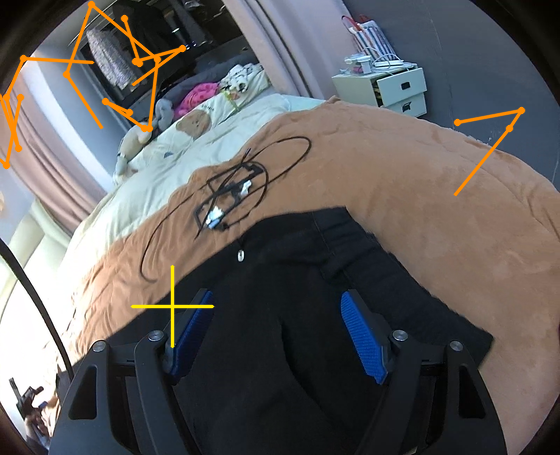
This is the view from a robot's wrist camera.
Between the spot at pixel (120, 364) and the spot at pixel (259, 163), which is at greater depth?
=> the spot at pixel (259, 163)
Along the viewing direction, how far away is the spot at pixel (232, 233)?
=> 29.9 cm
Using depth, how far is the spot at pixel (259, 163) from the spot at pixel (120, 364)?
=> 37.9 cm
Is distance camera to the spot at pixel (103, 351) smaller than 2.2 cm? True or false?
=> false
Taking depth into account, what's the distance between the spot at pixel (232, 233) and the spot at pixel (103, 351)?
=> 24.9 cm
